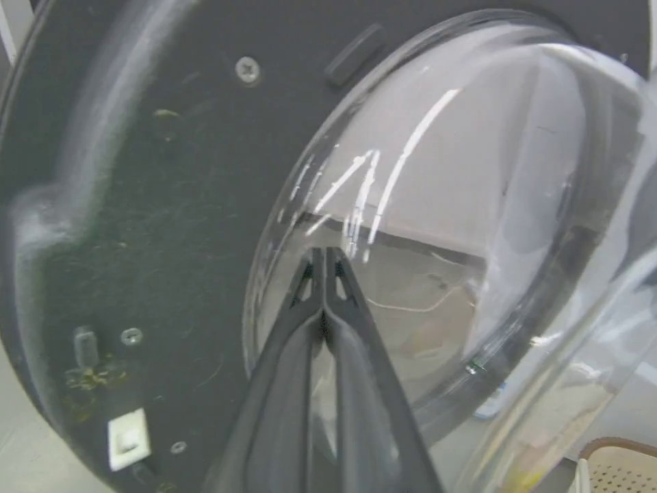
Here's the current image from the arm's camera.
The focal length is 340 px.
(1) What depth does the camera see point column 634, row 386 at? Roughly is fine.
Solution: 42 cm
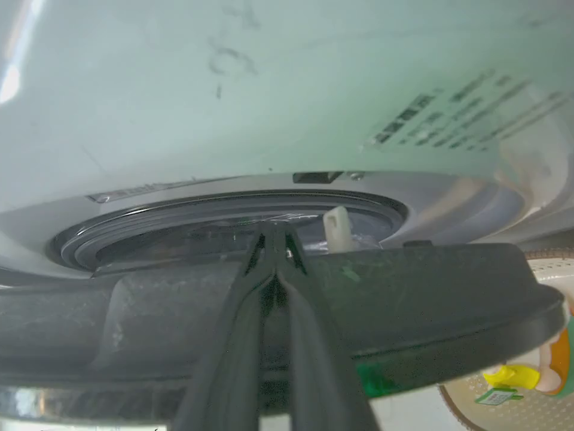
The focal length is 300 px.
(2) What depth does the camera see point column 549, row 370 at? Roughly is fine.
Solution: 39 cm
